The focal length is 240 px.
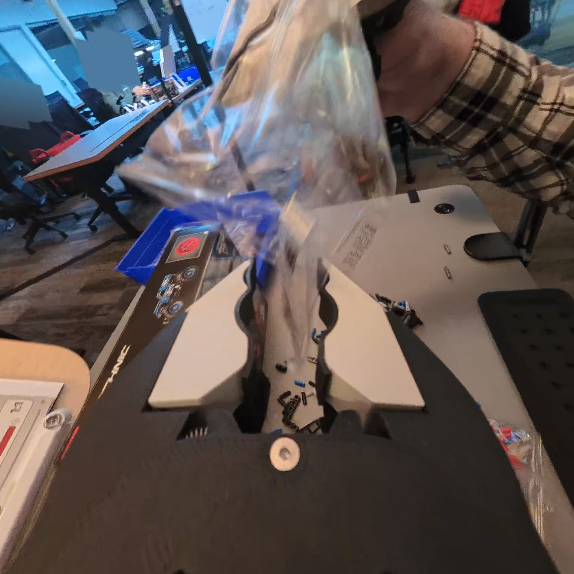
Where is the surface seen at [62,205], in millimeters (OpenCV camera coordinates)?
(-3270, -1185, 3515)

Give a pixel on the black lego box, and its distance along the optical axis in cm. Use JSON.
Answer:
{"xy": [174, 288], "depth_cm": 25.1}

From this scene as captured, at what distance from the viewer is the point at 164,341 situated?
0.080 m

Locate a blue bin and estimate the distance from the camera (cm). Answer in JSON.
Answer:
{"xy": [149, 248], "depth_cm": 54.9}

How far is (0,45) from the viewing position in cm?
404.1

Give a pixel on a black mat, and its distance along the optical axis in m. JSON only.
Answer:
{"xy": [528, 341], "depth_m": 0.289}

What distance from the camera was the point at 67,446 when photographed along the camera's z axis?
208 millimetres

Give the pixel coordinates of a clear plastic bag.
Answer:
(279, 140)

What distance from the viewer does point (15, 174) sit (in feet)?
8.252

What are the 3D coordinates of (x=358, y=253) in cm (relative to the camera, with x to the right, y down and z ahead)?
(4.1, -1.9, 13.8)

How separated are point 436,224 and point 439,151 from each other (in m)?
1.885

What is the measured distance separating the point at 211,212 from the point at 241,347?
3.24 inches

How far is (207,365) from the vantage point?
72 millimetres

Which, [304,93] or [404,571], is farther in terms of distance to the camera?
[304,93]

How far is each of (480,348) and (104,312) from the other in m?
2.105

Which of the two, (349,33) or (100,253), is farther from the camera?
(100,253)

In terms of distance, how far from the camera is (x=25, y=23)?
4198 millimetres

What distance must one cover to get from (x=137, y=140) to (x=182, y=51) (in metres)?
3.162

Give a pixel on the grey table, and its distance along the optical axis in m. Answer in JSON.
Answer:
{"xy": [404, 236], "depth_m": 0.470}

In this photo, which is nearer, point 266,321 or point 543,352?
point 543,352

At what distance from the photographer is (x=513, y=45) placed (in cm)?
20.0

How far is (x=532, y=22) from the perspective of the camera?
2.453m
